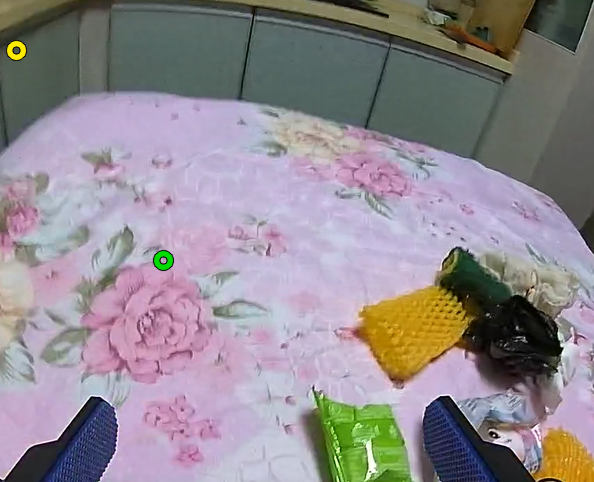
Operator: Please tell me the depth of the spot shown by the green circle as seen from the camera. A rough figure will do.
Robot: Maybe 262 millimetres.
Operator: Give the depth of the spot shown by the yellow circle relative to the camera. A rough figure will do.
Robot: 599 millimetres.
